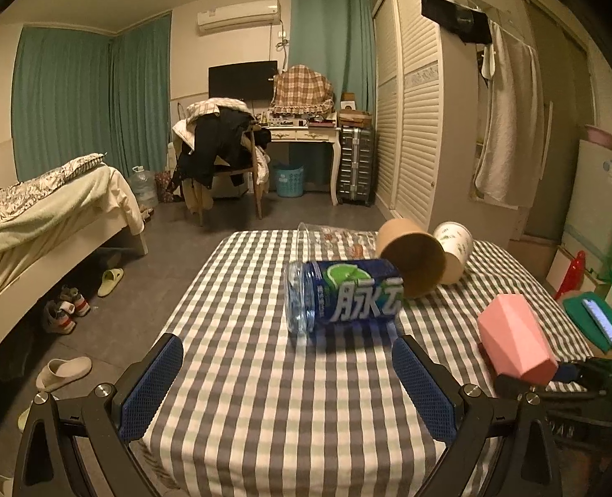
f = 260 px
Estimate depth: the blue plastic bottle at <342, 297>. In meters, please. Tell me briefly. 0.22 metres.
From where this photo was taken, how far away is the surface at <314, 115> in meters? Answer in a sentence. I'd say 2.14 metres.
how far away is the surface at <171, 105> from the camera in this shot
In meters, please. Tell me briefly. 2.36 metres or so.
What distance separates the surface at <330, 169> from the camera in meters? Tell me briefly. Roughly 2.48 metres from the viewpoint.
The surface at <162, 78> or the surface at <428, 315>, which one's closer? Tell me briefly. The surface at <428, 315>, I think.
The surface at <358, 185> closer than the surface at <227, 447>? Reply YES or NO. NO
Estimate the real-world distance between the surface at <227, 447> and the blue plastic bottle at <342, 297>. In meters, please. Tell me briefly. Roughly 0.16 metres in a straight line.
